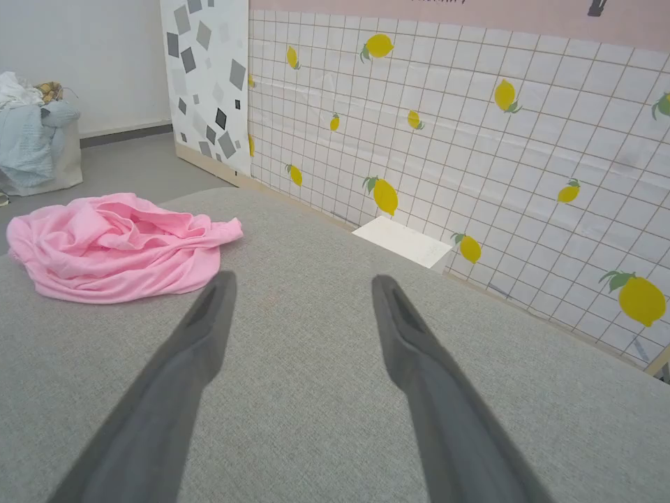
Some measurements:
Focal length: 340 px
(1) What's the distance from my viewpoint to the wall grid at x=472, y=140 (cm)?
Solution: Around 72.0 cm.
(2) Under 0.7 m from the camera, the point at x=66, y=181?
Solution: no
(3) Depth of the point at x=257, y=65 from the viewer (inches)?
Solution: Close to 38.3 in.
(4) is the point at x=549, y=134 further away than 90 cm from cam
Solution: no
